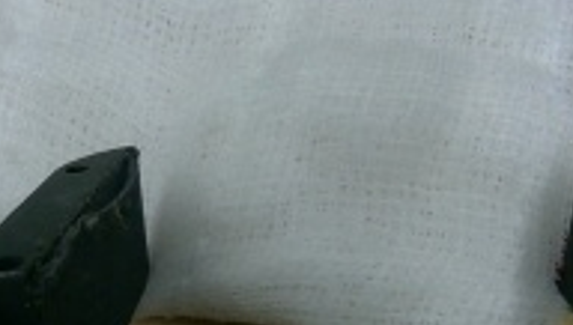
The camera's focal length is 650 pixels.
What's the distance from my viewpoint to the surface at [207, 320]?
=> About 13cm.
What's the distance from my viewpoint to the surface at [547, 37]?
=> About 13cm.
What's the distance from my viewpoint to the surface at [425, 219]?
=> About 12cm.
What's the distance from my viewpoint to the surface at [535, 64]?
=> About 13cm.
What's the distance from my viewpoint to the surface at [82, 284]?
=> About 8cm.
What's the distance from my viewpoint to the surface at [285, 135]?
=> About 13cm.
